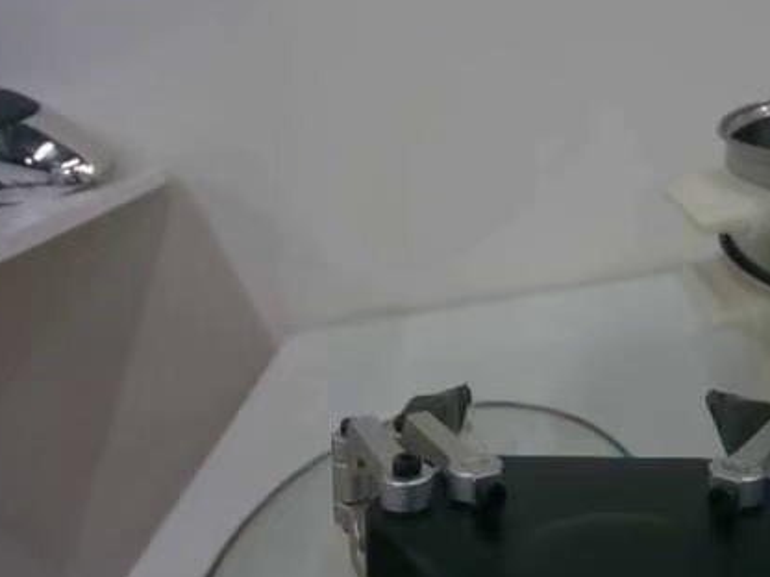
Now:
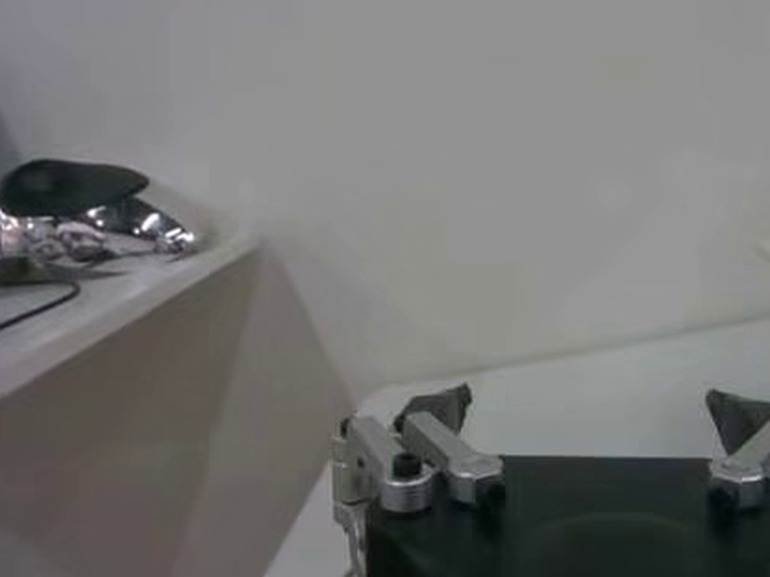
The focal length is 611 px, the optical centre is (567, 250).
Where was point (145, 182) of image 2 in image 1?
[35, 107]
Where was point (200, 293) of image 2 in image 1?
[105, 229]
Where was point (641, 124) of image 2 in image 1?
[568, 73]
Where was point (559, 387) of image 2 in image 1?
[480, 331]
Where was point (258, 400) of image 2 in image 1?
[170, 342]
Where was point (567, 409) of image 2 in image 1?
[486, 351]
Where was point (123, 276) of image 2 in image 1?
[11, 207]
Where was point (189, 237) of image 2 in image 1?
[89, 169]
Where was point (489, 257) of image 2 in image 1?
[413, 202]
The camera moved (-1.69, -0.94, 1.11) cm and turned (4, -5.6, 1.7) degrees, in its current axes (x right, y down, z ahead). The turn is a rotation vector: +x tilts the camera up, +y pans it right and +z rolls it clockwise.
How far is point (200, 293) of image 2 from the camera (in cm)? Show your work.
Match in image 1: (105, 229)
Lens distortion: small
Corrected for the turn = (105, 229) rotated by (-4, 5.6, -1.7) degrees = (193, 284)
Disparity in y = 284 - 293 = -9 px, too small to triangulate
Depth ≈ 67.6 cm
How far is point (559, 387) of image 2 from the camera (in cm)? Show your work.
Match in image 1: (480, 331)
Lens distortion: small
Corrected for the turn = (480, 331) rotated by (-4, 5.6, -1.7) degrees = (543, 376)
Disparity in x = 543 - 559 = -16 px
Pixels from centre = 543 - 567 = -24 px
Depth = (focal length · move right - pixels from centre · move ahead) / disparity = (611 · (-1.69) - (-24) · 1.11) / (-16) = (-1032.59 - (-26.64)) / (-16) = -1005.95 / (-16) = 62.9 cm
